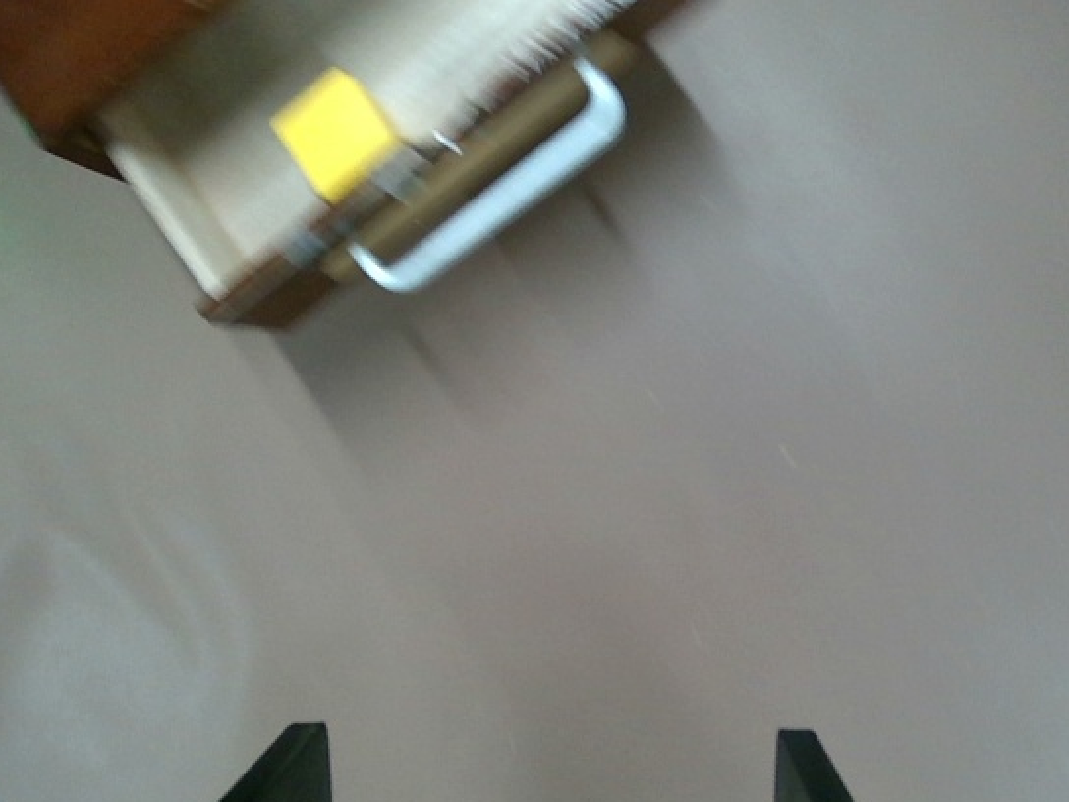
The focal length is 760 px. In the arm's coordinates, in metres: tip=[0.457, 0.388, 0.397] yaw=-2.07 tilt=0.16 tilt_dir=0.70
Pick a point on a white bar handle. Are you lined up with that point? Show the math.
White bar handle: at (594, 128)
Where the gripper would land: (673, 519)
Offset right in the picture: about -0.031 m
Offset up in the picture: about 0.228 m
Picture right, in the arm's axes = (cos(yaw), sin(yaw)) = (cos(-2.07), sin(-2.07)) = (-0.479, -0.878)
Picture up, in the arm's axes = (-sin(yaw), cos(yaw)) = (0.878, -0.479)
Move = offset right * picture right + offset up * picture up = -0.031 * (-0.479, -0.878) + 0.228 * (0.878, -0.479) = (0.215, -0.082) m
New position = tip + move = (0.457, 0.388) + (0.215, -0.082) = (0.672, 0.306) m
Length of the move = sqrt(0.215^2 + (-0.082)^2) = 0.230 m
Lined up (within 0.02 m)? 0.230 >= 0.02, so no
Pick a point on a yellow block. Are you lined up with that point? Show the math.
Yellow block: at (337, 132)
Where the gripper would land: (673, 519)
Offset right in the picture: about -0.166 m
Offset up in the picture: about 0.227 m
Picture right, in the arm's axes = (cos(yaw), sin(yaw)) = (cos(-2.07), sin(-2.07)) = (-0.479, -0.878)
Picture up, in the arm's axes = (-sin(yaw), cos(yaw)) = (0.878, -0.479)
Move = offset right * picture right + offset up * picture up = -0.166 * (-0.479, -0.878) + 0.227 * (0.878, -0.479) = (0.279, 0.037) m
New position = tip + move = (0.457, 0.388) + (0.279, 0.037) = (0.736, 0.425) m
Length of the move = sqrt(0.279^2 + 0.037^2) = 0.281 m
Lined up (within 0.02 m)? 0.281 >= 0.02, so no
